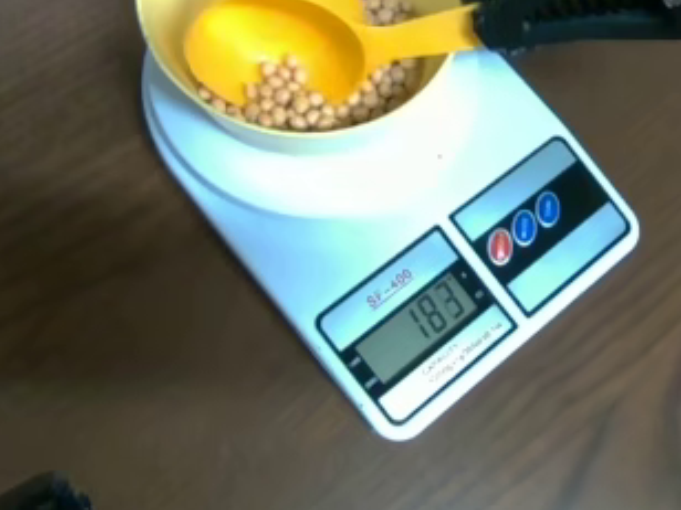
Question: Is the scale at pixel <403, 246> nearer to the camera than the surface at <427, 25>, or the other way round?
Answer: surface at <427, 25>

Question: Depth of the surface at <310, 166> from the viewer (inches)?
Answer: 11.1

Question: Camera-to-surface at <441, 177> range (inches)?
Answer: 12.1

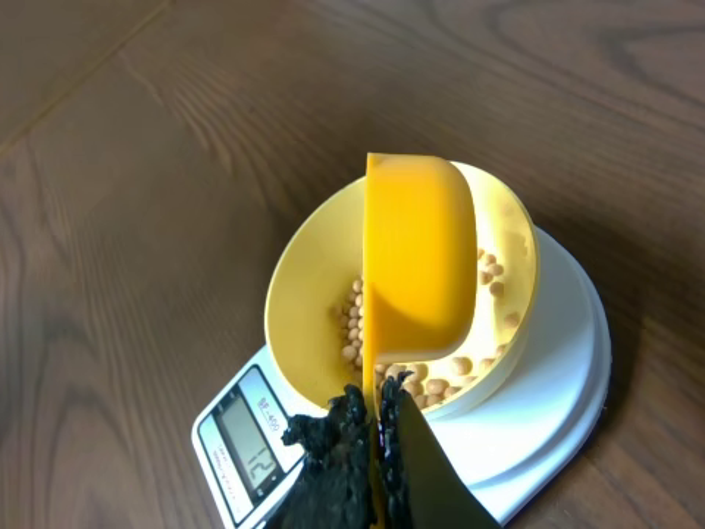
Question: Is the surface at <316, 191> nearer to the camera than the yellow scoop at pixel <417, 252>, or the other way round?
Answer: yellow scoop at pixel <417, 252>

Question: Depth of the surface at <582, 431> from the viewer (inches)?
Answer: 7.4

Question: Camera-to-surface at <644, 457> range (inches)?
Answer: 7.6

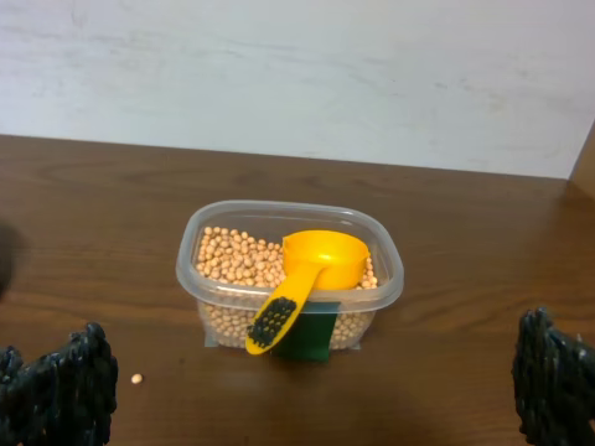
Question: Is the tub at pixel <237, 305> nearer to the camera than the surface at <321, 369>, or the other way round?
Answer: tub at pixel <237, 305>

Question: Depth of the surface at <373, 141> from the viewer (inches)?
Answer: 24.3

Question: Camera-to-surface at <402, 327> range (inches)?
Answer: 13.3

